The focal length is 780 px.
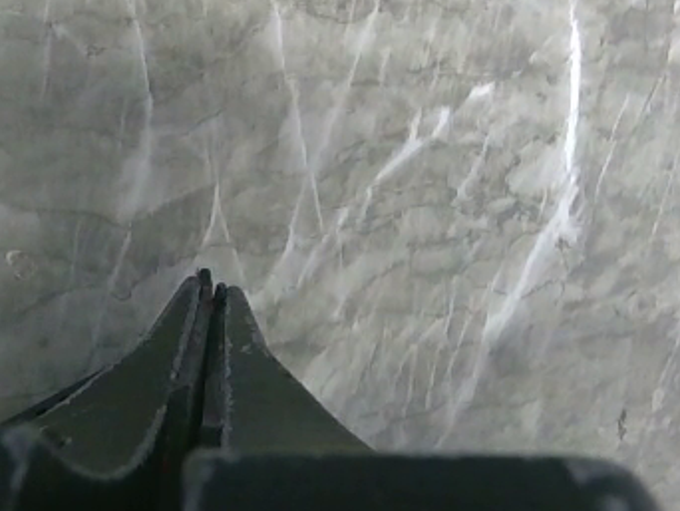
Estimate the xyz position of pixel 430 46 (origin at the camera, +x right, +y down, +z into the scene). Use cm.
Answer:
(2.2, -5.1, 19.1)

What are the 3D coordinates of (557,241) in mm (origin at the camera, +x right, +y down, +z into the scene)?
(60, -4, 225)

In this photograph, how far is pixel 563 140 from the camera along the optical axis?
0.220 meters

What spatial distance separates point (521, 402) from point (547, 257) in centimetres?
4.1

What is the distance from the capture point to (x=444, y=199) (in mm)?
201

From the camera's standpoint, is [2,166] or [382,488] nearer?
[382,488]

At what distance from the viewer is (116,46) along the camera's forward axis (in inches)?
5.91

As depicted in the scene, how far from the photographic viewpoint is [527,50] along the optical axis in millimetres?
207

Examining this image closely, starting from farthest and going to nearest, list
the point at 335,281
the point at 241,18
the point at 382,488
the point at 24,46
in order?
the point at 335,281, the point at 241,18, the point at 24,46, the point at 382,488

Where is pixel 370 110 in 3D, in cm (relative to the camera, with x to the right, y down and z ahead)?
(0.7, -3.4, 18.5)

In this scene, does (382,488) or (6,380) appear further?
(6,380)

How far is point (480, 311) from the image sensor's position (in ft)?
0.701

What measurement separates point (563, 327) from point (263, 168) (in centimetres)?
10.7

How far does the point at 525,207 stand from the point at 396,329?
5.0 centimetres

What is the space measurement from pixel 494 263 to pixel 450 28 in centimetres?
6.3

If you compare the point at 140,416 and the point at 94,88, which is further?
the point at 94,88

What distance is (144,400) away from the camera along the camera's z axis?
0.287 ft

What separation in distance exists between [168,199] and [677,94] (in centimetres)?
16.2

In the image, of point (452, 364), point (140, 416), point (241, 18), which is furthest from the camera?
point (452, 364)

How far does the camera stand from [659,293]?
252 mm

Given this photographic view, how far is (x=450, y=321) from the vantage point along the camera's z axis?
8.22 inches

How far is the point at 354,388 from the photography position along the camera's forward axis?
0.196 meters

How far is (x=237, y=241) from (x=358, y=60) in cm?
5.1
